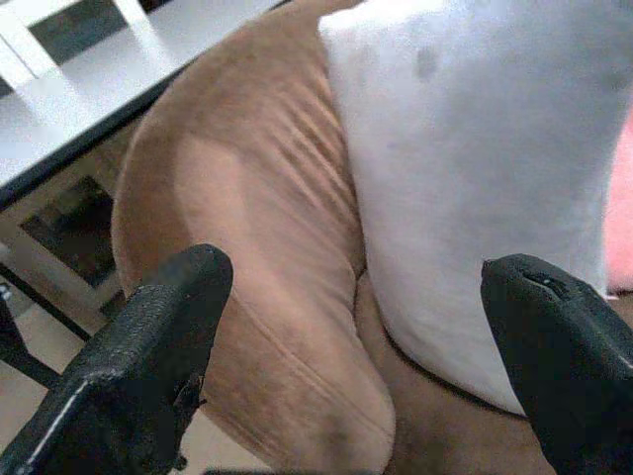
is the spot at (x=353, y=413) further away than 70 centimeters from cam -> No
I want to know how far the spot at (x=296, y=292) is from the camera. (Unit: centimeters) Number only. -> 39.5
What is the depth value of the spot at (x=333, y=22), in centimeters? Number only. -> 36.8
